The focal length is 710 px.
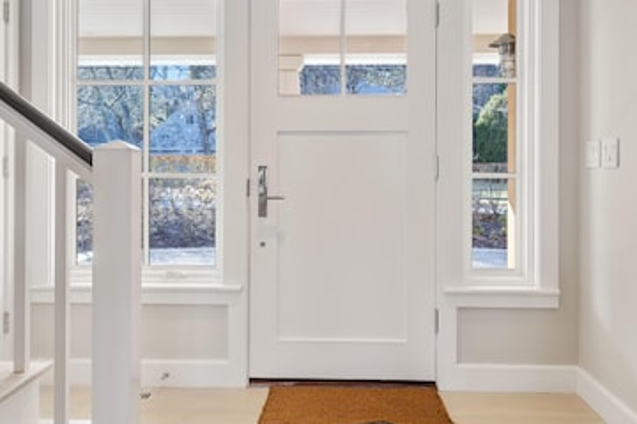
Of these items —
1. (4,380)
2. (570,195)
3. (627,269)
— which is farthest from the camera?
(570,195)

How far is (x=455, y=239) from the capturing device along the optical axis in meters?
3.33

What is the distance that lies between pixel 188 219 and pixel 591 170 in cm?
189

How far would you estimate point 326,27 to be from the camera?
3.35m

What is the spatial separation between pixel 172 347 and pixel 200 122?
3.58 feet

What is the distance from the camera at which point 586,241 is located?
10.5ft

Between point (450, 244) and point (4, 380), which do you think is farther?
point (450, 244)

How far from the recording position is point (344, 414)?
302 centimetres

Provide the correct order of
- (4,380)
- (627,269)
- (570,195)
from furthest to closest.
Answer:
(570,195) → (627,269) → (4,380)

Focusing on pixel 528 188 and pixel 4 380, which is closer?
pixel 4 380

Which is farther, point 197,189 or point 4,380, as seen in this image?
point 197,189

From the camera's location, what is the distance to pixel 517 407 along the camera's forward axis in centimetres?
315

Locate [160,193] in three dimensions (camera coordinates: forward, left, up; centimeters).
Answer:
(347, 78, 9)

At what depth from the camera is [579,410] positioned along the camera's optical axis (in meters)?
3.11

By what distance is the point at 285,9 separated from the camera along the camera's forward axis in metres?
3.35

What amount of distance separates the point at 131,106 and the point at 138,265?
4.62 feet

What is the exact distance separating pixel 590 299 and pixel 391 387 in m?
0.98

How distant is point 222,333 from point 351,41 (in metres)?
1.53

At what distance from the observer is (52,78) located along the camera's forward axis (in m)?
3.35

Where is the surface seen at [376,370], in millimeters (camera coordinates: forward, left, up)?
(3415, -273, -748)

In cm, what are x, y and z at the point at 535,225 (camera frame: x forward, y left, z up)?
(335, -102, -6)

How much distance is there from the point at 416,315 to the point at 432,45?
1283mm

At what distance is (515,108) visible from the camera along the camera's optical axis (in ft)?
11.0
